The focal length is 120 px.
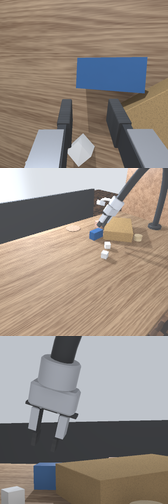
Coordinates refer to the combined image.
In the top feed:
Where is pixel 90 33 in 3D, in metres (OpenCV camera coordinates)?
(0.011, -0.084, 0.199)

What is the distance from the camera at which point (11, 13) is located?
0.795 ft

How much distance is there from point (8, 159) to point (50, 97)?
0.600ft

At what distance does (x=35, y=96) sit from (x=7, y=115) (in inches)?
3.51

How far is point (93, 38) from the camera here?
7.80 inches

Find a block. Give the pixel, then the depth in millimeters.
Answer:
(112, 74), 144 millimeters

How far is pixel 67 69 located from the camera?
0.698 ft

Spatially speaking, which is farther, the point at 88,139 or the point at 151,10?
the point at 88,139

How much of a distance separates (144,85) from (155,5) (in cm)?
12.2

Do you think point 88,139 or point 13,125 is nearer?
point 88,139

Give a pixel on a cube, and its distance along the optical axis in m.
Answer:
[81,150], 0.181 m

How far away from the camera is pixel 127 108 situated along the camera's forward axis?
13.6 cm

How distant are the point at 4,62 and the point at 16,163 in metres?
0.22

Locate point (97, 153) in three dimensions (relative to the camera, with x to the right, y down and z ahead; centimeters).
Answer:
(2.3, 11.8, 20.4)

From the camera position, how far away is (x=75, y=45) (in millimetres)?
207

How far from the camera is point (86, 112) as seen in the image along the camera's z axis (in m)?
0.21

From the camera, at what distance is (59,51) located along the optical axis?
8.50 inches

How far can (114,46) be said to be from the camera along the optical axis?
19.0 cm

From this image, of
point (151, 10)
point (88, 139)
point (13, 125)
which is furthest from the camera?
point (13, 125)
